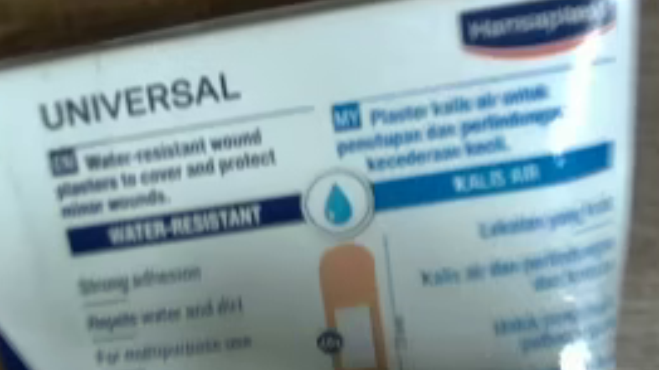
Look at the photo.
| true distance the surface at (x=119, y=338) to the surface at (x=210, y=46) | 34 millimeters. |
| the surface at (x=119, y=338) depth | 89 millimeters. |
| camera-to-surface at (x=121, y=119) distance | 81 millimeters. |
